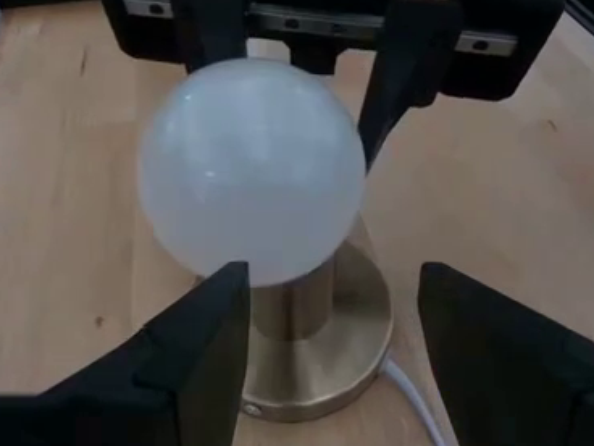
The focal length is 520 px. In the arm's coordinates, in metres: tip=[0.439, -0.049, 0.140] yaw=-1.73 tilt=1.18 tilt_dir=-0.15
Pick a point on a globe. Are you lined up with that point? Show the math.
Globe: pixel (252, 165)
Going straight down, the gripper lands: below the picture
Error right in the picture: about -0.018 m
Error up in the picture: about 0.032 m
Picture right, in the arm's axes = (cos(yaw), sin(yaw)) = (cos(-1.73), sin(-1.73)) = (-0.159, -0.987)
Picture up, in the arm's axes = (-sin(yaw), cos(yaw)) = (0.987, -0.159)
Move = error right * picture right + error up * picture up = -0.018 * (-0.159, -0.987) + 0.032 * (0.987, -0.159) = (0.034, 0.013) m
Goal = tip + move = (0.439, -0.049) + (0.034, 0.013) = (0.473, -0.036) m
Distance to move = sqrt(0.034^2 + 0.013^2) = 0.036 m
Lined up (within 0.02 m)? 0.036 >= 0.02, so no
